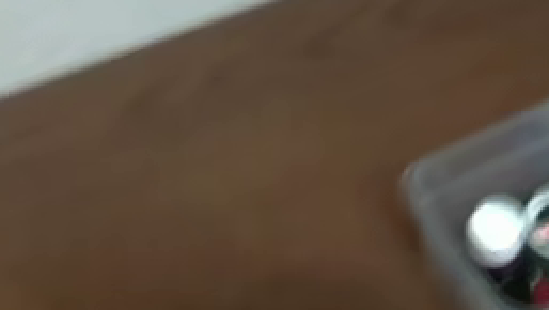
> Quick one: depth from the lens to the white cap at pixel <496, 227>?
0.403m
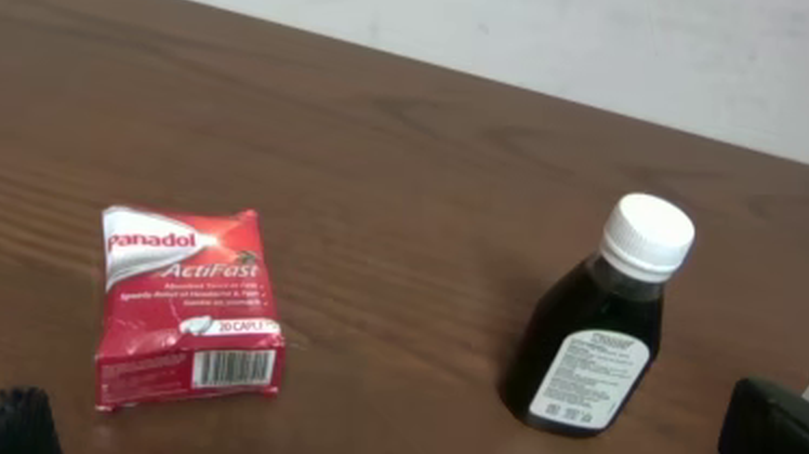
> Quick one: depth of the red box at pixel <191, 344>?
0.265m
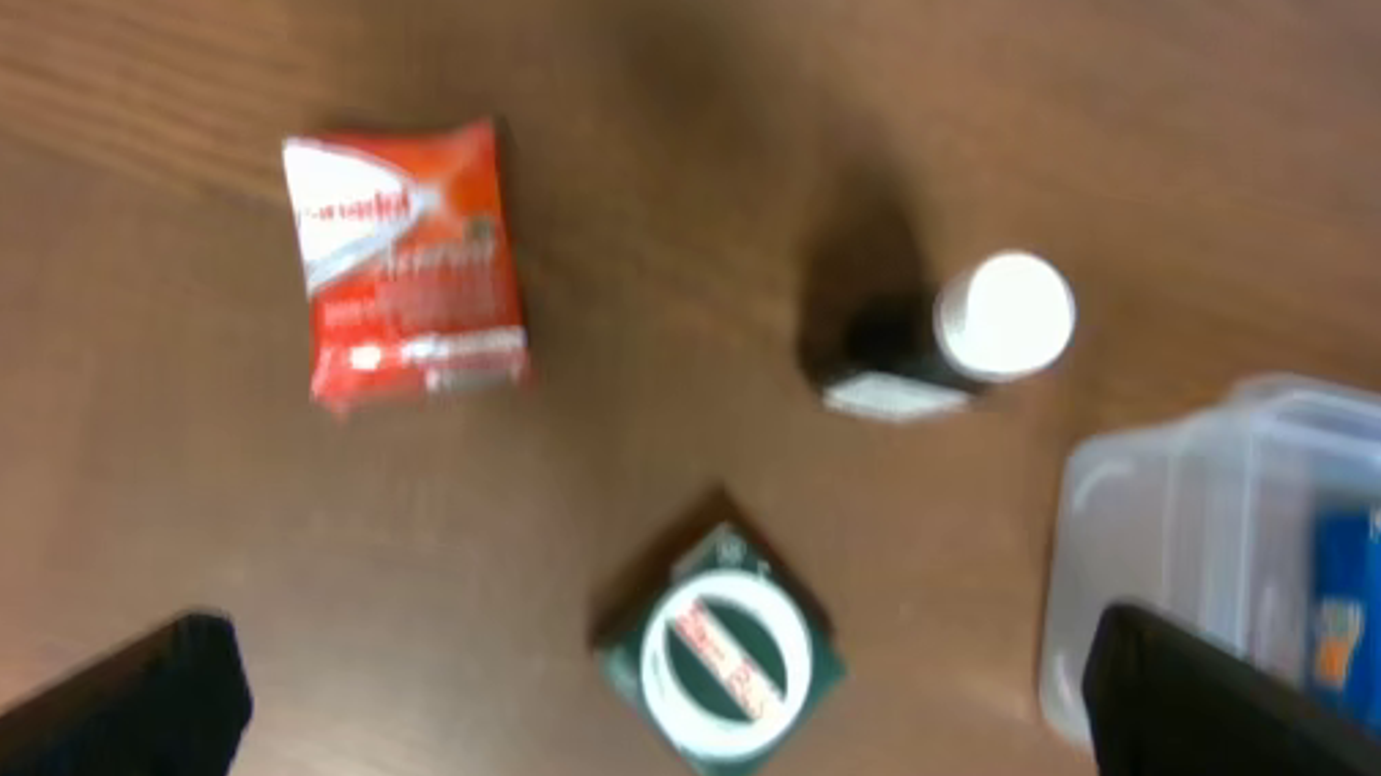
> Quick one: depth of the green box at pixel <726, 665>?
0.290m
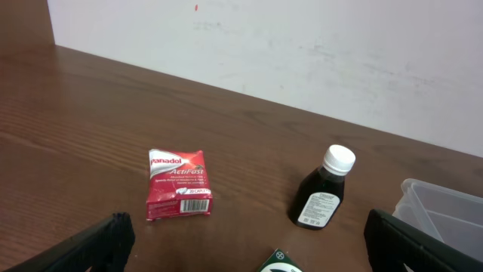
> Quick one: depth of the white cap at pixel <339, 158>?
0.255m
